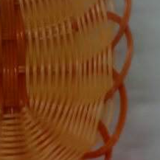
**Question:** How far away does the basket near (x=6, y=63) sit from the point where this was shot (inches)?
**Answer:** approximately 10.0 inches

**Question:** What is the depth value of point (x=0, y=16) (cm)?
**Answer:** approximately 26.2 centimeters

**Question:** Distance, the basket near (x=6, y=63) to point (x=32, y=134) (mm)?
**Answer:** approximately 45 millimeters

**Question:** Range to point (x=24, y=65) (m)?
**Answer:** approximately 0.255 meters

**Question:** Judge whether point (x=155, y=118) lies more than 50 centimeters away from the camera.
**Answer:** nope

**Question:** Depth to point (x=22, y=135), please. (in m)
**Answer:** approximately 0.239 meters

